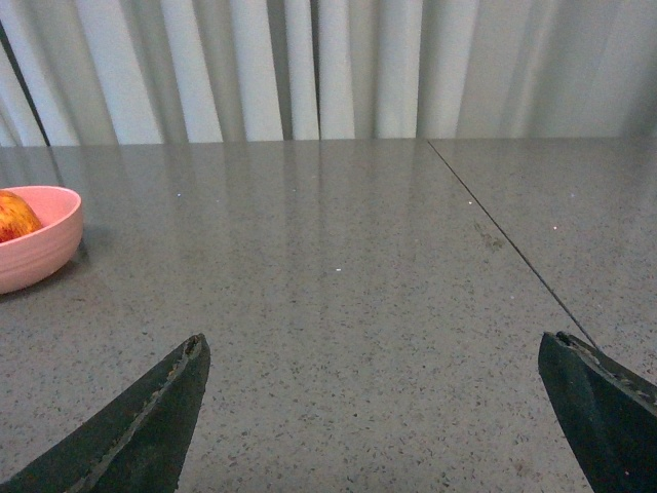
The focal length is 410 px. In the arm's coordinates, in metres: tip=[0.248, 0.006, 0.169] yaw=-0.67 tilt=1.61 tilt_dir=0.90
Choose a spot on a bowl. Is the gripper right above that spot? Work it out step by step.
Bowl: pixel (36, 248)
Going straight down, the gripper lands: below the picture
Gap right in the picture ≈ -0.227 m
Gap up in the picture ≈ 0.188 m
Picture right, in the arm's axes = (cos(yaw), sin(yaw)) = (cos(-0.67), sin(-0.67)) = (0.784, -0.621)
Picture up, in the arm's axes = (-sin(yaw), cos(yaw)) = (0.621, 0.784)
Move = gap right * picture right + gap up * picture up = -0.227 * (0.784, -0.621) + 0.188 * (0.621, 0.784) = (-0.061, 0.288) m
Goal = tip + move = (0.248, 0.006) + (-0.061, 0.288) = (0.187, 0.294) m
Length of the move = sqrt((-0.061)^2 + 0.288^2) = 0.294 m
Lined up (within 0.02 m)? 0.294 >= 0.02, so no
